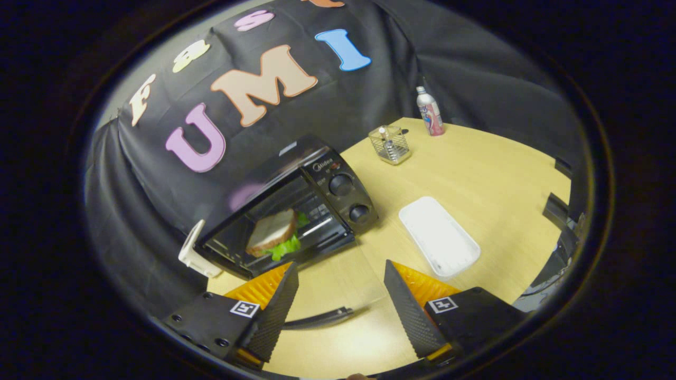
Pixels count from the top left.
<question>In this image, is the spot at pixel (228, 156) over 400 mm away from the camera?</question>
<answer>Yep.</answer>
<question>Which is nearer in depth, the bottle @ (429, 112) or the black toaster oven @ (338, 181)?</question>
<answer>It looks like the black toaster oven is nearer.</answer>
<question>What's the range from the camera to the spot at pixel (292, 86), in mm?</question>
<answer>About 531 mm from the camera.</answer>
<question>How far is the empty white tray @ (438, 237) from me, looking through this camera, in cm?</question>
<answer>Depth: 24.6 cm.</answer>
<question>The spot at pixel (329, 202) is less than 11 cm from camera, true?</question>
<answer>Nope.</answer>
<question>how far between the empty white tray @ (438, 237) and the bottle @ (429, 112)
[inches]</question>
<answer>Approximately 17.0 in.</answer>
